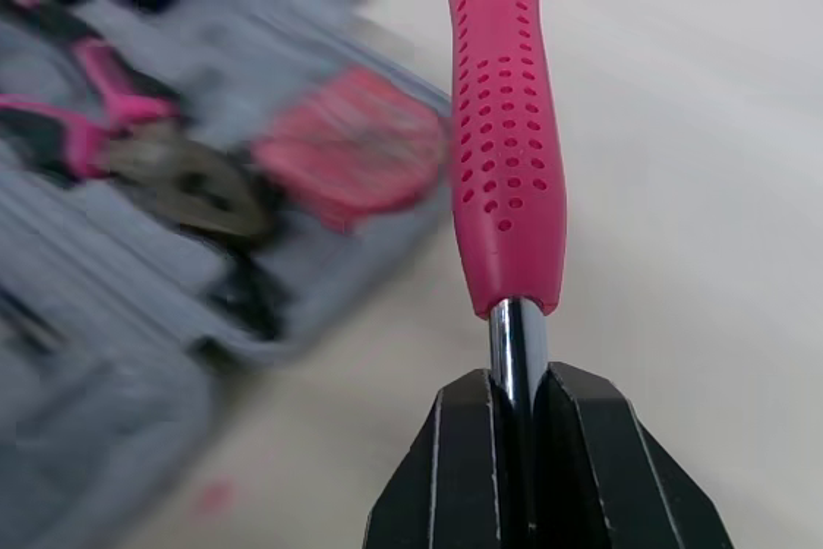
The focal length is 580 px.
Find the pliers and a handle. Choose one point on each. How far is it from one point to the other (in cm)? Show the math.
Pliers: pixel (173, 176), depth ≈ 16.8 cm
Handle: pixel (508, 183), depth ≈ 10.4 cm
Offset across the image ≈ 9.6 cm
Depth offset = 16.8 − 10.4 = 6.4 cm
Total distance = √(offset across the image² + depth offset²) = √(9.6² + 6.4²) = 11.5 cm
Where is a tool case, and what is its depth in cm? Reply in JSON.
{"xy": [101, 416], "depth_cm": 13.7}
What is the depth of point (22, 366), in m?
0.139
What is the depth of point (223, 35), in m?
0.210
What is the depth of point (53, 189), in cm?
16.0
